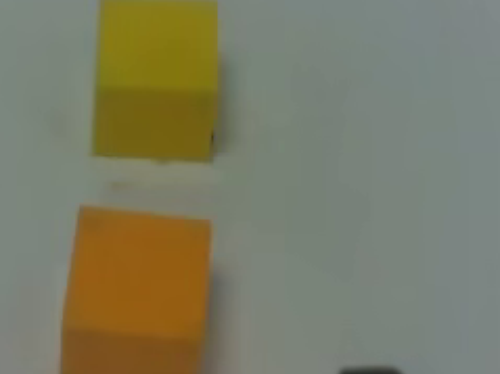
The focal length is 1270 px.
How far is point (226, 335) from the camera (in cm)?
40.3
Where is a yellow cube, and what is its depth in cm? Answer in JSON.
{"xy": [157, 72], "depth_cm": 41.5}
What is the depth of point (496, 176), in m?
0.449
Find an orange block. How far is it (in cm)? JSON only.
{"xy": [139, 285], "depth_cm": 36.6}
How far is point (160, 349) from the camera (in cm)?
36.4
